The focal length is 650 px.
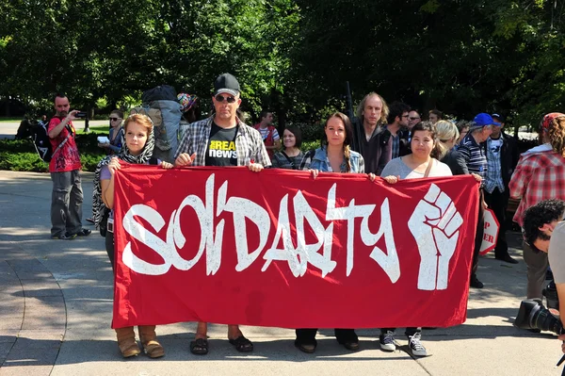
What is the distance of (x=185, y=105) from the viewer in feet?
30.8

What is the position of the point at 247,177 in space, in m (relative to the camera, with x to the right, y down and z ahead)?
(-0.26, -0.08, 4.79)

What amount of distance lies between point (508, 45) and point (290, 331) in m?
9.60

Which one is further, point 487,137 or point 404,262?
point 487,137

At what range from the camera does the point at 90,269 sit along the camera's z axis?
6.98m

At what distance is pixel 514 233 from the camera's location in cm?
1005

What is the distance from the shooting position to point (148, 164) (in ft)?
16.0

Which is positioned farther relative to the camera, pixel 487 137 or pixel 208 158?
pixel 487 137

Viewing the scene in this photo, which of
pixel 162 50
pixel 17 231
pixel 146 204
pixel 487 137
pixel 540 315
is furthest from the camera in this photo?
pixel 162 50

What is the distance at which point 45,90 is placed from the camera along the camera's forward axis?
61.2 ft

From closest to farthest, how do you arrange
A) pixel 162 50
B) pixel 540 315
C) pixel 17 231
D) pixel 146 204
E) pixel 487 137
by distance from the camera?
1. pixel 540 315
2. pixel 146 204
3. pixel 487 137
4. pixel 17 231
5. pixel 162 50

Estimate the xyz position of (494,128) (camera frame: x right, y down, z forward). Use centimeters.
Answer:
(262, -73, 805)

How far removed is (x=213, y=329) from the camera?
17.5ft

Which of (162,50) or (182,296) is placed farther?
(162,50)

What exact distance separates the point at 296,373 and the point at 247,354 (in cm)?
48

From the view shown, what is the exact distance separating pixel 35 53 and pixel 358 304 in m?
15.5

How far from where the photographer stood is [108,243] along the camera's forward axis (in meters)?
4.79

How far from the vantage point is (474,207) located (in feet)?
16.4

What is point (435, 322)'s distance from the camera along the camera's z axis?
4.89 m

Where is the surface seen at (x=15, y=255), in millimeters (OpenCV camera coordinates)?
(-3060, 777, 7465)

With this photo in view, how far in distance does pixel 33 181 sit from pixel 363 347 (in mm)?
11066

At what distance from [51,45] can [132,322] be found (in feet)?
48.7

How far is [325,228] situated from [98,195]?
1713 millimetres
